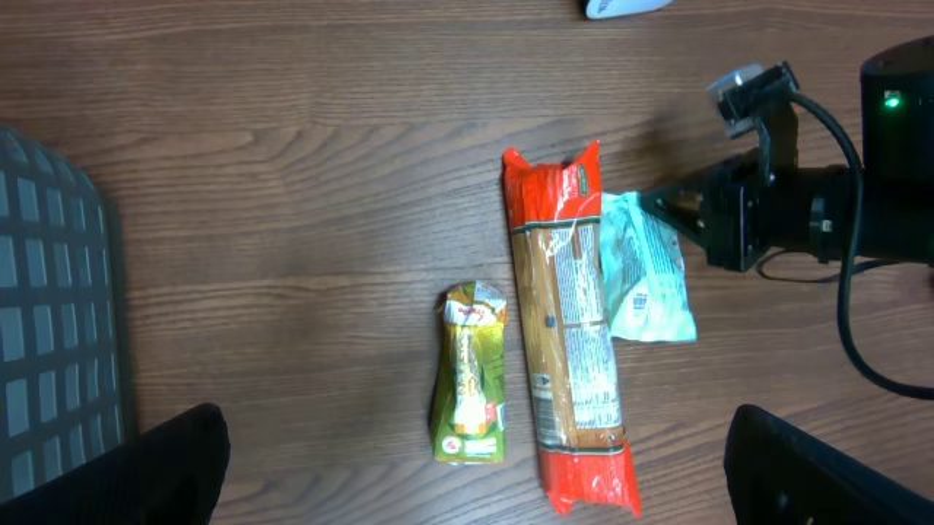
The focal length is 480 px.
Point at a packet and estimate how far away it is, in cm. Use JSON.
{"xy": [552, 191], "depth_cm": 37.2}
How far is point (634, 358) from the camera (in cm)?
42.7
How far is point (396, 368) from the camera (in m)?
0.397
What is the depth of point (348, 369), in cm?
39.2
